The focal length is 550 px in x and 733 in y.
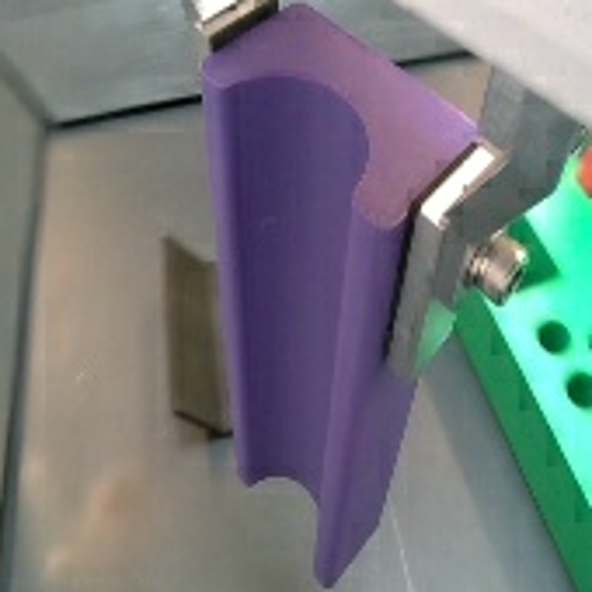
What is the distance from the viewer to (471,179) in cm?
10.3

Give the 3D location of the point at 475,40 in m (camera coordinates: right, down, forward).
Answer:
(0.025, -0.026, 0.078)

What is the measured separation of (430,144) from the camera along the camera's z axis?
12.0 centimetres

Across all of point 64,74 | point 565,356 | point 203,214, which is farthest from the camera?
point 64,74

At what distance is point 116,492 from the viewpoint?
1.155 feet

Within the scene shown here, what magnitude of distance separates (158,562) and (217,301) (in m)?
0.158

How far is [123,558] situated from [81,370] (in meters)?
0.120

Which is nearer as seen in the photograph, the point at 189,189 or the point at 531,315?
the point at 531,315

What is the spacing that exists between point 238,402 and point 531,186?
0.435 ft

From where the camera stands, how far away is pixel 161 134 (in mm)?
535

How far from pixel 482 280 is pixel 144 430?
1.018 feet

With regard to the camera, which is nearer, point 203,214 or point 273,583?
point 273,583

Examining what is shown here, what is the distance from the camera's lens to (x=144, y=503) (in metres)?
0.348

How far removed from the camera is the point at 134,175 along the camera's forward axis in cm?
50.5

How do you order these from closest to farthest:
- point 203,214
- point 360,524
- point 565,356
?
point 360,524, point 565,356, point 203,214

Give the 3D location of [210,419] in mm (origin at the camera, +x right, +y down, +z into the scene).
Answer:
(-57, 62, 360)

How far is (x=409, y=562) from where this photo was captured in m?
0.324

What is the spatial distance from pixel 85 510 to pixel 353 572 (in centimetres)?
17.6

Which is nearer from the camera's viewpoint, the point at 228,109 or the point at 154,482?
the point at 228,109

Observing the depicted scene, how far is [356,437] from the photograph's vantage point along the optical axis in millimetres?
156

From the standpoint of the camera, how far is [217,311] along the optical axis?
1.377 ft

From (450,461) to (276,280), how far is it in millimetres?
225

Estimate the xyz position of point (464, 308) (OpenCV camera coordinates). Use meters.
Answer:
(0.119, 0.007, 0.388)
